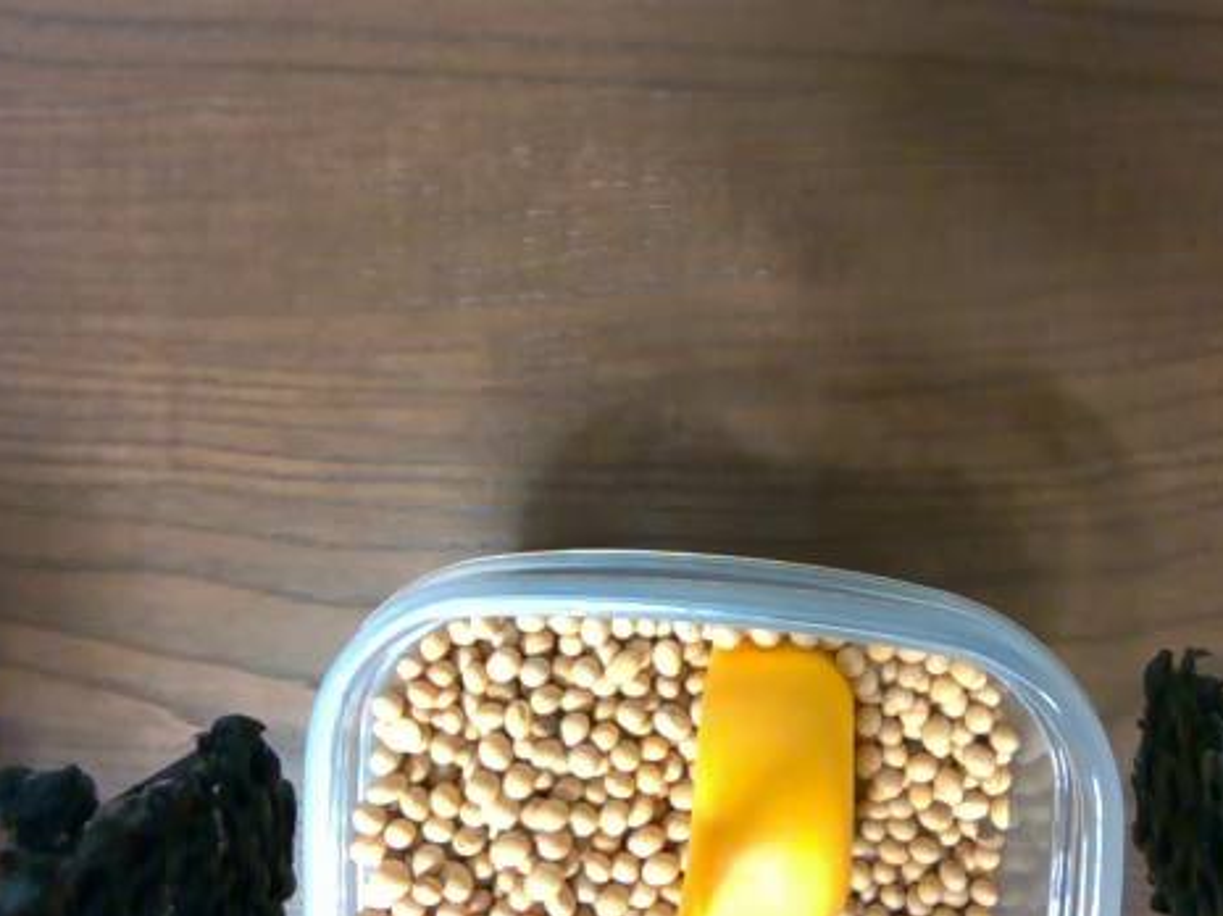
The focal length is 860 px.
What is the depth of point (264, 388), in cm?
24.4
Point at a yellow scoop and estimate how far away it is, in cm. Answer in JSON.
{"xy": [764, 890], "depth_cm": 16.1}
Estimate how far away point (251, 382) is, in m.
0.244
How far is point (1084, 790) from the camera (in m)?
0.158
